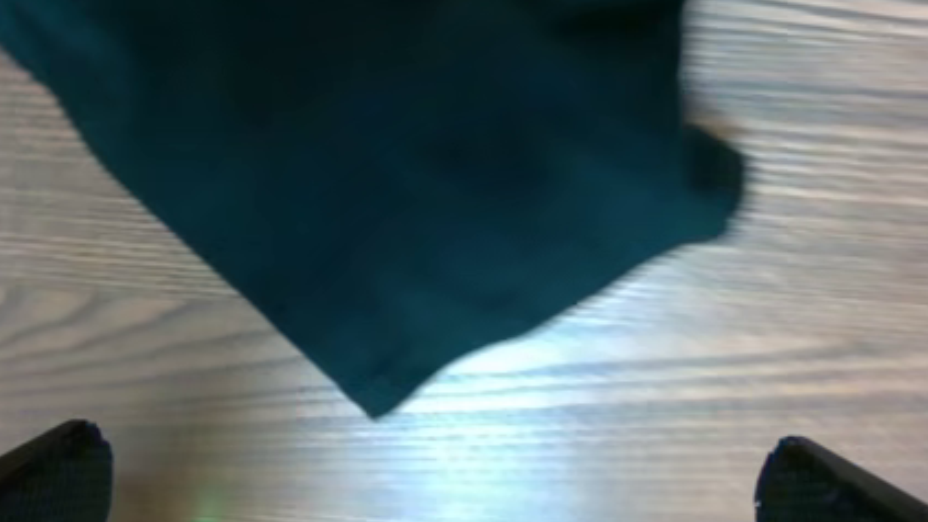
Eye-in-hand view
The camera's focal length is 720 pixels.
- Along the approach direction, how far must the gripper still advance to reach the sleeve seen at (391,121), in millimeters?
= 120
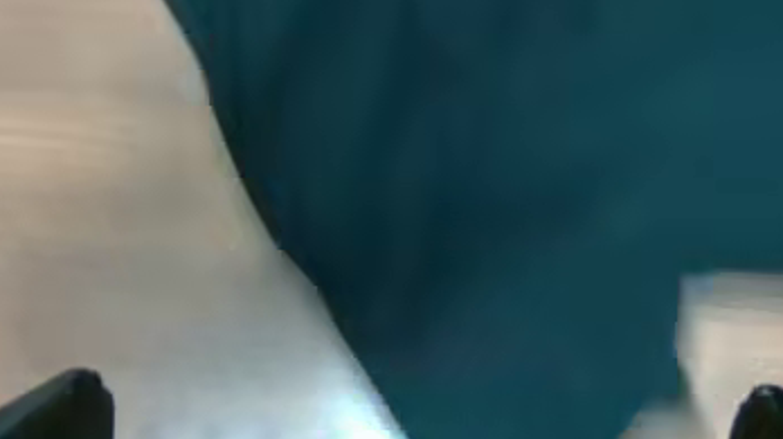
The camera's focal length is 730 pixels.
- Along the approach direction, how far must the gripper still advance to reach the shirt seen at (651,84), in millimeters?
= 272
